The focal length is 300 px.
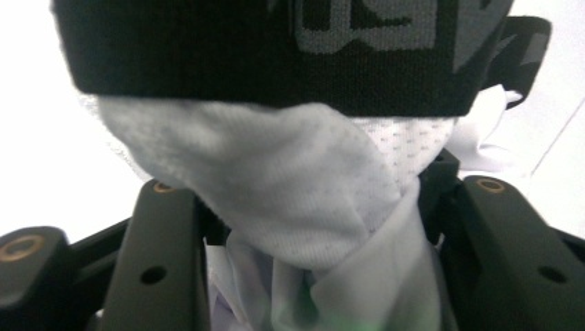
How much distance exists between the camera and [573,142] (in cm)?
12.7

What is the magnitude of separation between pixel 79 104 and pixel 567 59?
20.8 cm

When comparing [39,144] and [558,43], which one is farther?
[558,43]

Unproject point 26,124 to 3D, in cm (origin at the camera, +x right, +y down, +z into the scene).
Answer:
(-10.2, -1.6, 11.4)

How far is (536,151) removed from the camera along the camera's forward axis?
0.125 metres

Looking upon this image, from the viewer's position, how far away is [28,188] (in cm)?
11.0

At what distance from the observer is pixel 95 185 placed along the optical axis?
0.369ft

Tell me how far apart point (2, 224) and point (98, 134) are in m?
0.045

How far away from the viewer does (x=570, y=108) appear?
129mm

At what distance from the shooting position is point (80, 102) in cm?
11.6

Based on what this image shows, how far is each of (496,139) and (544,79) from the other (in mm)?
38

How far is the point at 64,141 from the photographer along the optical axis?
0.373ft

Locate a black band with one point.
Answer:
[276,57]

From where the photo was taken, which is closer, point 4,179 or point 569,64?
point 4,179

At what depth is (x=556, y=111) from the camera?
0.128 meters

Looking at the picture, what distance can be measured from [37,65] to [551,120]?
0.213 metres

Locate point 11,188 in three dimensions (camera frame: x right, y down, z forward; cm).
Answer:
(-10.4, 0.8, 11.0)
